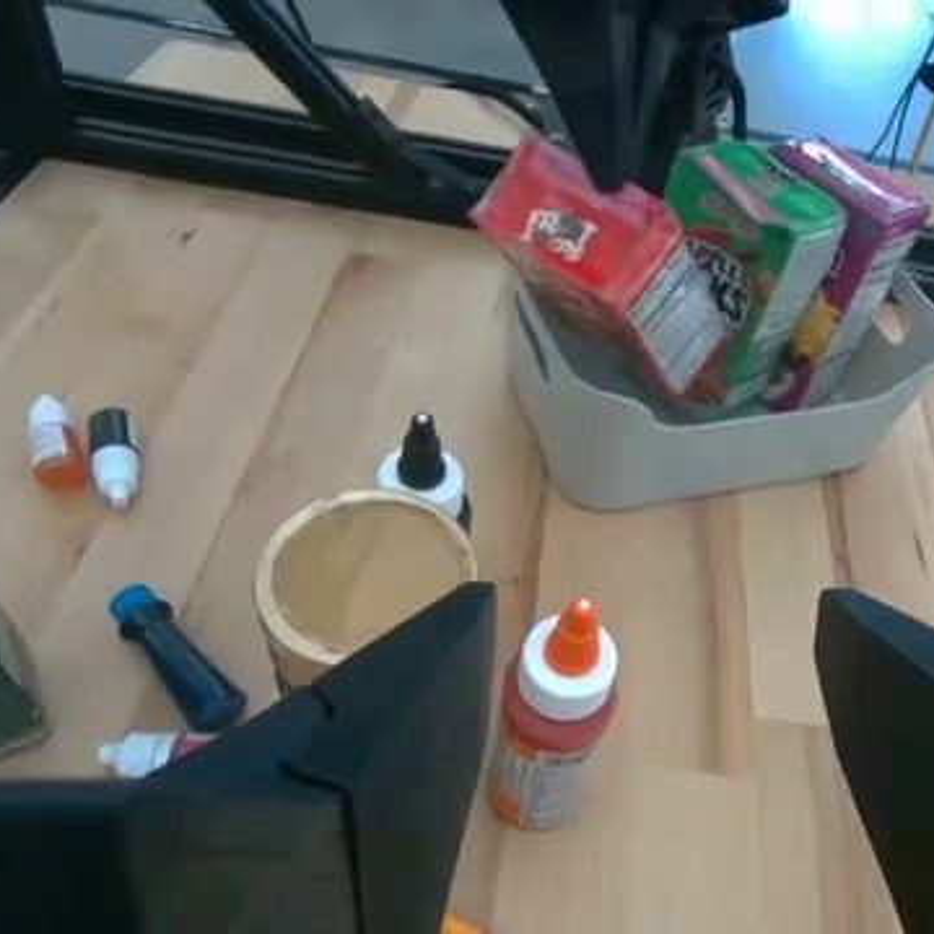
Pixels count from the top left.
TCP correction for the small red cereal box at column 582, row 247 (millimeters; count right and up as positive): (-16, +23)
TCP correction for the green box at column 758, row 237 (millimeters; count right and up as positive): (+59, +23)
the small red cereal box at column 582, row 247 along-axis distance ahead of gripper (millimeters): 229
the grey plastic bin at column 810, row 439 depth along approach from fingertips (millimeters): 286
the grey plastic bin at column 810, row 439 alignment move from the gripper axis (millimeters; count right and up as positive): (+92, -71)
